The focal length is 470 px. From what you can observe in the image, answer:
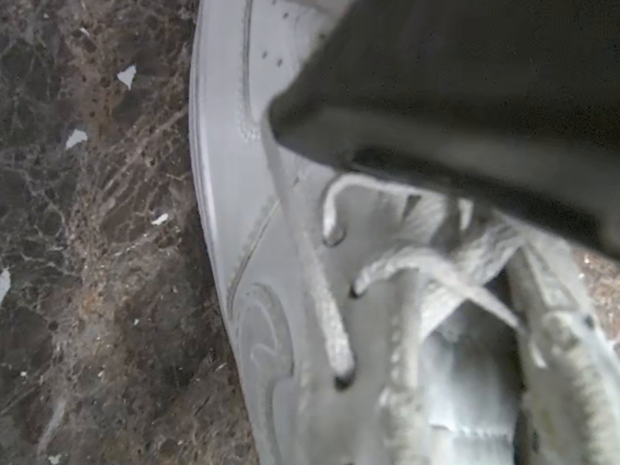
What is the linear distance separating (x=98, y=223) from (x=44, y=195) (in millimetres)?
21

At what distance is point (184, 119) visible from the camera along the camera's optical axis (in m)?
0.18

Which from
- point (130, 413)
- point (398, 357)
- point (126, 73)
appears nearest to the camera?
point (398, 357)

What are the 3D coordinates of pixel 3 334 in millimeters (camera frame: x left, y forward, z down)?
(105, 159, 33)

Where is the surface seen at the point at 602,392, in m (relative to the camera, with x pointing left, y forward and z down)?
(-0.041, 0.062, 0.021)

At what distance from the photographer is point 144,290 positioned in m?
0.17

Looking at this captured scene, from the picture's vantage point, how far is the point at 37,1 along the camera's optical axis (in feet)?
0.59

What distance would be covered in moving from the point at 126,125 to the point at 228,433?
0.11 meters

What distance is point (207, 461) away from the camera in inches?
6.18

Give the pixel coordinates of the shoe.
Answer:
(239,172)

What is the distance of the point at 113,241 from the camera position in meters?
0.17

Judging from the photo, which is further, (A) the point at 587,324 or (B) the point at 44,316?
(B) the point at 44,316

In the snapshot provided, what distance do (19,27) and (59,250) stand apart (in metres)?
0.08

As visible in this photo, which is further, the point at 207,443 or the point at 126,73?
the point at 126,73

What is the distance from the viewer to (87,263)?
166 millimetres

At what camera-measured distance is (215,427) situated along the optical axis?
0.16 metres

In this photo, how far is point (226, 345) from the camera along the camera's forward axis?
0.17 metres

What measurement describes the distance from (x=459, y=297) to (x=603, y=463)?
0.03 m
